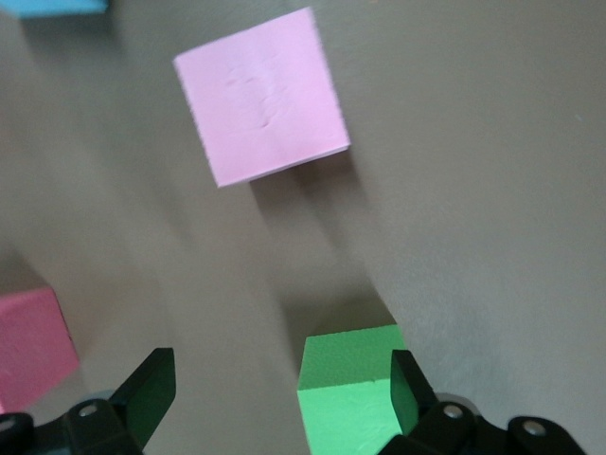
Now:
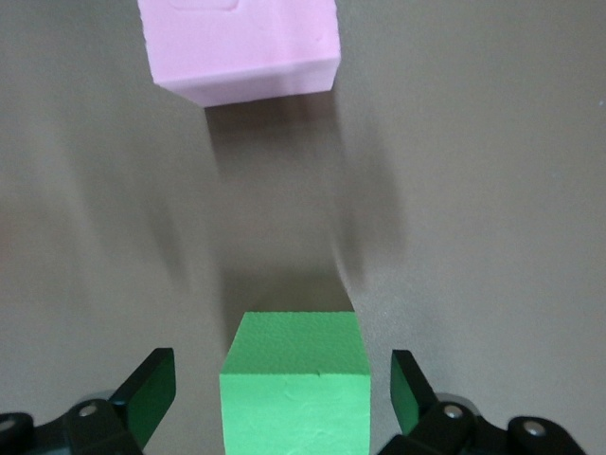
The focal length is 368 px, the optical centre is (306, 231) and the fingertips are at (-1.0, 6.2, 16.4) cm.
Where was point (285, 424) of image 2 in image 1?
[354, 423]
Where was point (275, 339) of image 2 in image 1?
[334, 357]
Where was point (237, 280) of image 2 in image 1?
[296, 311]
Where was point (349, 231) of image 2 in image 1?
[381, 259]
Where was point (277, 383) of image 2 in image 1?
[343, 392]
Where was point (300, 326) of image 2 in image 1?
[353, 343]
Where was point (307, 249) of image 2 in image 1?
[348, 279]
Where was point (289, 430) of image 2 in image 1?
[358, 428]
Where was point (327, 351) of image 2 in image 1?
[377, 361]
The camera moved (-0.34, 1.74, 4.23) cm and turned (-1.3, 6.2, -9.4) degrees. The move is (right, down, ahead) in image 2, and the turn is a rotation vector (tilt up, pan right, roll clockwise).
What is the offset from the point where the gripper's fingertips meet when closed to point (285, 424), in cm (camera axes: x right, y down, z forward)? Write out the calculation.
Same point in image 1: (354, 423)
Lens distortion: small, but the shift is too small to rely on once the turn is undone
Depth: about 14.6 cm
Right of the camera = (x - centre x) * depth / focal length = (285 - 306) * 14.6 / 368 = -0.8 cm
Down from the camera = (y - centre y) * depth / focal length = (424 - 231) * 14.6 / 368 = 7.7 cm
Offset = (right, down, depth) - fingertips = (-0.8, 7.7, 14.6) - (-1.0, 6.2, 16.4) = (0.2, 1.5, -1.8) cm
Is that point where the fingertips would close? maybe
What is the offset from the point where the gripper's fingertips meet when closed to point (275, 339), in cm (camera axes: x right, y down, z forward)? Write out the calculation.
Same point in image 1: (334, 357)
Lens distortion: small
With the camera's turn undone = (334, 357) rotated by (1.3, -6.2, 9.4) degrees = (274, 347)
Parallax in y = 347 - 339 = 8 px, too small to triangulate
Depth: about 17.0 cm
Right of the camera = (x - centre x) * depth / focal length = (275 - 306) * 17.0 / 368 = -1.4 cm
Down from the camera = (y - centre y) * depth / focal length = (339 - 231) * 17.0 / 368 = 5.0 cm
Offset = (right, down, depth) - fingertips = (-1.4, 5.0, 17.0) - (-1.0, 6.2, 16.4) = (-0.4, -1.2, 0.6) cm
Is that point where the fingertips would close? maybe
